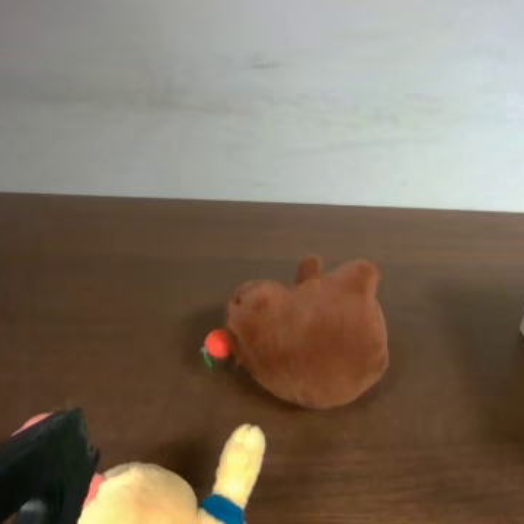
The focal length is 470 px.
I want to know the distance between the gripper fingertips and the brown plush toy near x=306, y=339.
I estimate 8.0 inches.
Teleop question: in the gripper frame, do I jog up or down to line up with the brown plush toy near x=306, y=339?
It's down.
